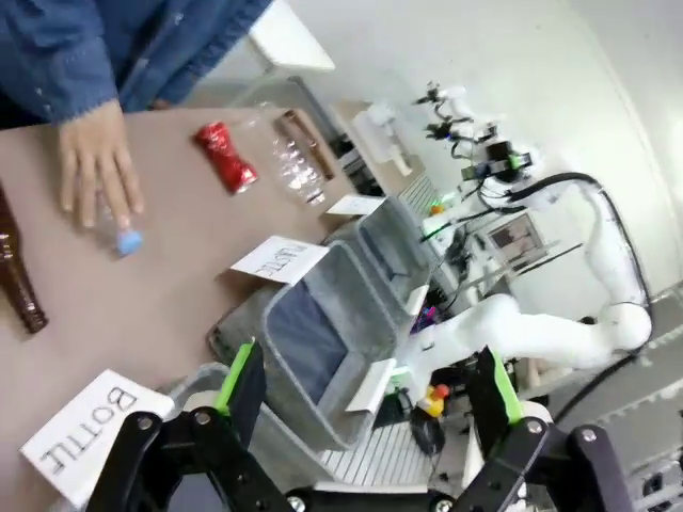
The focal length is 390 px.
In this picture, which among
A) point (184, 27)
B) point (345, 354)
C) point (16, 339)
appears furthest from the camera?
point (345, 354)

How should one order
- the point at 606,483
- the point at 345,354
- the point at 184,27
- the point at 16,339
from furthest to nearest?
the point at 345,354, the point at 184,27, the point at 16,339, the point at 606,483

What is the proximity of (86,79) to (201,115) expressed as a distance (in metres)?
0.334

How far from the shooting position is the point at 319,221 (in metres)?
0.786

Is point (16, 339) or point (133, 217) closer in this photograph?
point (16, 339)

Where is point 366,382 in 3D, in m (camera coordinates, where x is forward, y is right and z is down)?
(0.581, 0.052, 0.183)

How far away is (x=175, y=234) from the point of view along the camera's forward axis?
0.504 m

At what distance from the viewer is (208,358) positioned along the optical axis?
0.463m

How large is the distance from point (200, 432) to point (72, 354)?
34.9 centimetres

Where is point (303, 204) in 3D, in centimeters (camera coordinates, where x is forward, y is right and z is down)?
(77.3, -5.9, -12.1)

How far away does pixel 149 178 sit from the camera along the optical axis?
503mm

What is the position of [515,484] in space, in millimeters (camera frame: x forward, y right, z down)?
(71, 41, 50)

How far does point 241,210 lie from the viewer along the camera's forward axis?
62.7 cm

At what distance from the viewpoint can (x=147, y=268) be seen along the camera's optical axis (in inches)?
17.76

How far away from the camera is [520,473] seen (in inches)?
2.92

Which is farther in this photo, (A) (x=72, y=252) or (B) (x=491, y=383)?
(A) (x=72, y=252)

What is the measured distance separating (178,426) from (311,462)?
1.154 ft

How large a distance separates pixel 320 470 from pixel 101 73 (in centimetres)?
50.6

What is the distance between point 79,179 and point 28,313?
0.543 feet

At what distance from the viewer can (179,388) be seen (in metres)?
0.321

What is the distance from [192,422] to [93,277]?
380 millimetres

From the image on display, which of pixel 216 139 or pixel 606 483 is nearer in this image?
pixel 606 483

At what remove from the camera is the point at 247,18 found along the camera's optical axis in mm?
561
